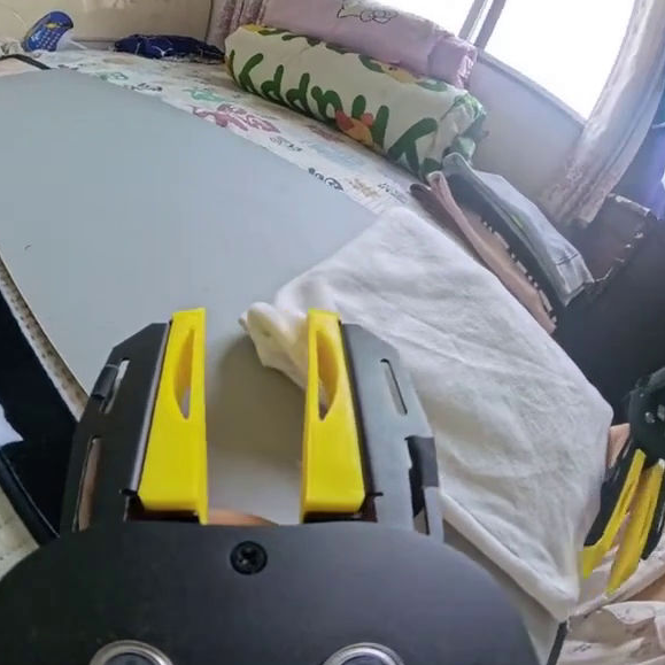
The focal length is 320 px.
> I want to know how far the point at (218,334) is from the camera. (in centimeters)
35 centimeters
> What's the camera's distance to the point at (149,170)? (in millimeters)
529 millimeters
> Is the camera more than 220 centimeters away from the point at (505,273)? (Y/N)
N
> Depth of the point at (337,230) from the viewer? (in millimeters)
654 millimeters
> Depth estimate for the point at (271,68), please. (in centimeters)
150 centimeters
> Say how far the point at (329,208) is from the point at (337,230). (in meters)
0.10 meters
